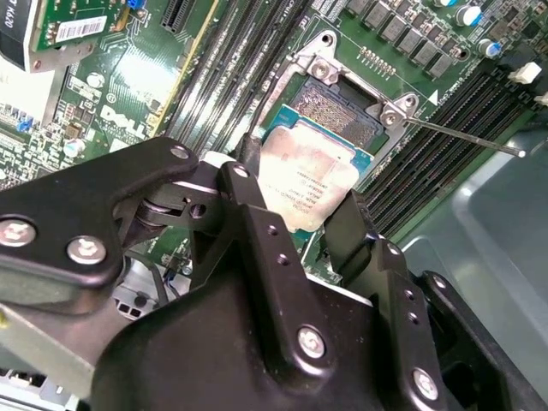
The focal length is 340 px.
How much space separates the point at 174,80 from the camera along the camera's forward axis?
0.18m

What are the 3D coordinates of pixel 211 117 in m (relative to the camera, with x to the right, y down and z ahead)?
(-0.034, -0.047, 0.189)

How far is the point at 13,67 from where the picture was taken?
17.2 cm

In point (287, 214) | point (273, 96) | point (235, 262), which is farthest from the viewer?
point (273, 96)

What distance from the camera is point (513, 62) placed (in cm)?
15.5

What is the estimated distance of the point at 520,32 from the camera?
16.5cm

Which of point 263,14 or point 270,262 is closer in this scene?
point 270,262

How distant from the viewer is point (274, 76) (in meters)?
0.18

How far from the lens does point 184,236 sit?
24.0 cm

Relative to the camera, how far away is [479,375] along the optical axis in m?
0.09

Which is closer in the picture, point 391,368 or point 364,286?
point 391,368

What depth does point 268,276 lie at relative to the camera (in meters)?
0.07

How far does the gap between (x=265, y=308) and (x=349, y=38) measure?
0.15 meters

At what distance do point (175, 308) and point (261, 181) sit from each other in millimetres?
84

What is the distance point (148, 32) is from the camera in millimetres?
169

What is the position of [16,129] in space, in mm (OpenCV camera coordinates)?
(-152, -43, 199)

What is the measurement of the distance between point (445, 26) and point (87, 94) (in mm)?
191

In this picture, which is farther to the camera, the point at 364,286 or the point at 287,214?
the point at 287,214

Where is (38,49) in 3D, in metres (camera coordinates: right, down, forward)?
(-0.077, -0.050, 0.110)

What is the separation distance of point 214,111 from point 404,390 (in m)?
0.16

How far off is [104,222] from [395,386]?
0.07 m

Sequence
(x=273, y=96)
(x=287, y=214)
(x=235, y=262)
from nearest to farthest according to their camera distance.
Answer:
(x=235, y=262)
(x=287, y=214)
(x=273, y=96)

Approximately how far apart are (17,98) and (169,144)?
0.443 ft
